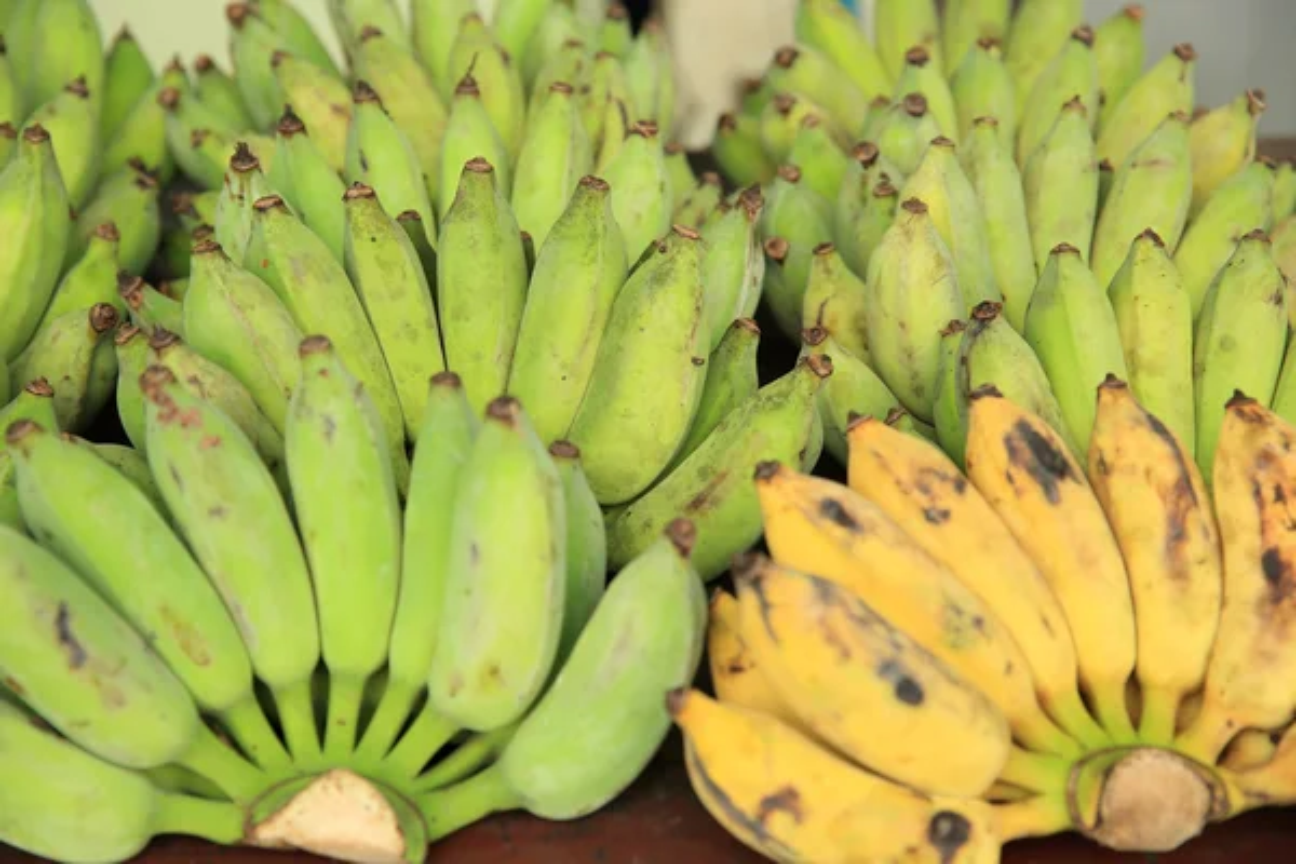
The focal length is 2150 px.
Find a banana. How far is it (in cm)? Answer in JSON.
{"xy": [344, 525], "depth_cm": 67.1}
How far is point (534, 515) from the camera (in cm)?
64.0
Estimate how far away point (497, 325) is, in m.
0.755
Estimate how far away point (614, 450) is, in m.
0.741
